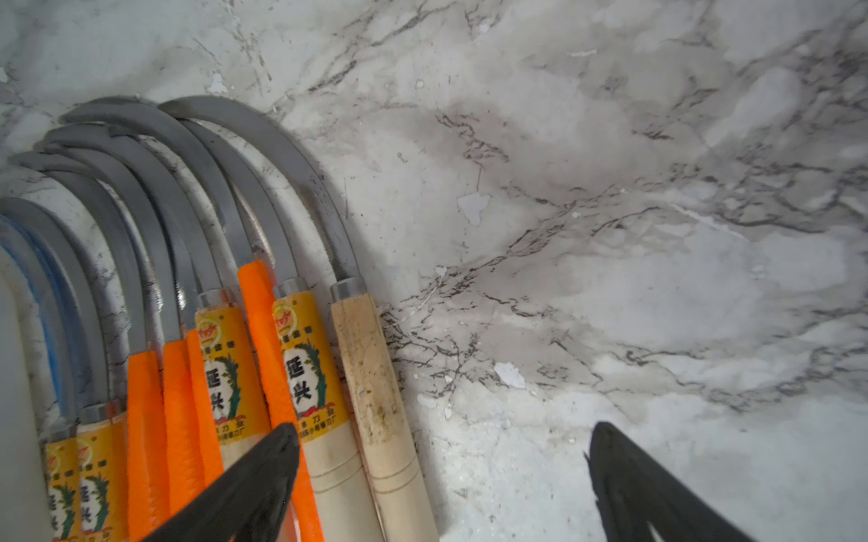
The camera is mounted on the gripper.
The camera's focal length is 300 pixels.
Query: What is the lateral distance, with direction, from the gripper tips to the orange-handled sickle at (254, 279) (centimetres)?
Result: 10.1 centimetres left.
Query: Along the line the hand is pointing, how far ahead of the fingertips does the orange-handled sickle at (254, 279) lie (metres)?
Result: 0.083 metres.
